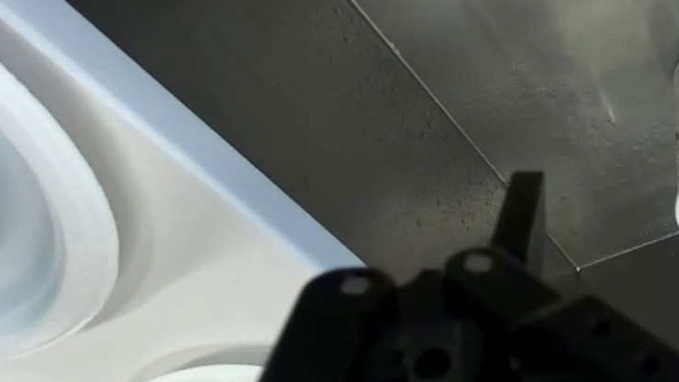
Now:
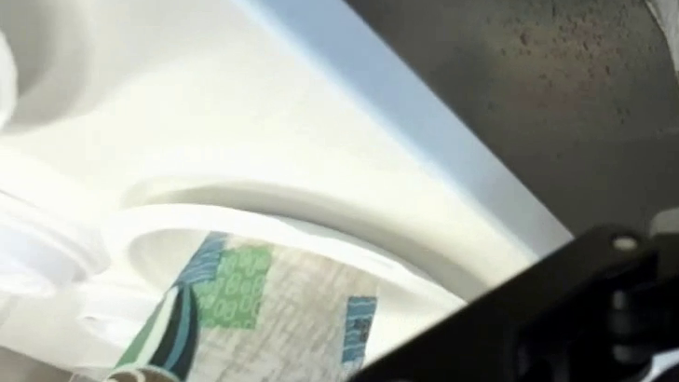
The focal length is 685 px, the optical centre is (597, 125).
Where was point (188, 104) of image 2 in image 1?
[209, 293]
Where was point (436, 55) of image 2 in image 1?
[366, 242]
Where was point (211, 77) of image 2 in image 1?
[231, 272]
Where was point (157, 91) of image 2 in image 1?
[190, 287]
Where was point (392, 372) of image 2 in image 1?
on the gripper
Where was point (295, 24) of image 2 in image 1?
[289, 233]
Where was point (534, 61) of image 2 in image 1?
[429, 239]
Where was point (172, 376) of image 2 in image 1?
out of view
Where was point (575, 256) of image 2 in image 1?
on the gripper
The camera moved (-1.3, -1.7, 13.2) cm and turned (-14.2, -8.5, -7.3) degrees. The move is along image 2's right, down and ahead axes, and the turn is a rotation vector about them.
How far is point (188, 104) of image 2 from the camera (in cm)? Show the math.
Same point in image 1: (209, 293)
Lens distortion: small
Without the rotation = (209, 293) rotated by (14.2, 8.5, 7.3) degrees = (334, 75)
Shift in x = 334 - 188 = 146 px
Pixels from centre = 334 - 597 = -263 px
Depth = (focal length · move right - pixels from centre · move ahead) / shift = (685 · (-1.3) - (-263) · 13.2) / 146 = (-890.5 - (-3471.6)) / 146 = 2581.1 / 146 = 17.7 cm
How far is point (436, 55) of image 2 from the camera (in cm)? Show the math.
Same point in image 1: (366, 242)
Lens distortion: small
Without the rotation = (366, 242) rotated by (14.2, 8.5, 7.3) degrees = (474, 47)
Shift in x = 474 - 436 = 38 px
Pixels from centre = 474 - 597 = -123 px
Depth = (focal length · move right - pixels from centre · move ahead) / shift = (685 · (-1.3) - (-123) · 13.2) / 38 = (-890.5 - (-1623.6)) / 38 = 733.1 / 38 = 19.3 cm
